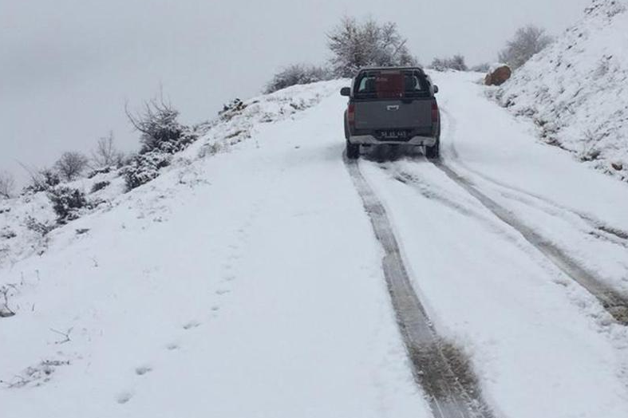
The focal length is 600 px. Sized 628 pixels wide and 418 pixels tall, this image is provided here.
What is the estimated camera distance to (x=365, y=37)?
42.1 metres

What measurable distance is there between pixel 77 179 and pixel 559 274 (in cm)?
3017

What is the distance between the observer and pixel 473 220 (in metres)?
7.90

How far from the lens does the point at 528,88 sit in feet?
67.3

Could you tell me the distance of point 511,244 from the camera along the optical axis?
22.1 ft

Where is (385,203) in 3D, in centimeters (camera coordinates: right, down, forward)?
(112, -9, 920)

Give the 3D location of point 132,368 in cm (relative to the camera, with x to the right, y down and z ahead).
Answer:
(-138, 122, 502)

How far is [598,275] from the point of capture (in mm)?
5489

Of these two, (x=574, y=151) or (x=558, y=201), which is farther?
(x=574, y=151)

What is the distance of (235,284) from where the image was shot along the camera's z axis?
21.3 feet

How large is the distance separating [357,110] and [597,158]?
5070mm

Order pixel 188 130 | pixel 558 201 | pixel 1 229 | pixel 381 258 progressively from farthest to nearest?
pixel 188 130, pixel 1 229, pixel 558 201, pixel 381 258

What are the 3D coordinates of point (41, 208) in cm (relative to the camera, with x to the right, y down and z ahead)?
(-939, -12, 2239)

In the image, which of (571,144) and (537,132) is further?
(537,132)

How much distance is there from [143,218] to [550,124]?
10335mm

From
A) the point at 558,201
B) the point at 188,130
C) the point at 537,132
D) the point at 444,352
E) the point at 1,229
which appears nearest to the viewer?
the point at 444,352

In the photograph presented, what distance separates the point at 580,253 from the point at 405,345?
2.61 m

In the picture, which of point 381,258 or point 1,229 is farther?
point 1,229

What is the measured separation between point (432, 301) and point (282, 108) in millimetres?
21232

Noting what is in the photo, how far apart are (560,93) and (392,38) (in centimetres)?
2979

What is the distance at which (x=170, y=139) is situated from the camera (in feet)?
79.6

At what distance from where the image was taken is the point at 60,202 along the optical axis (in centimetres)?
1952

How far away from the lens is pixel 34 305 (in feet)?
23.5
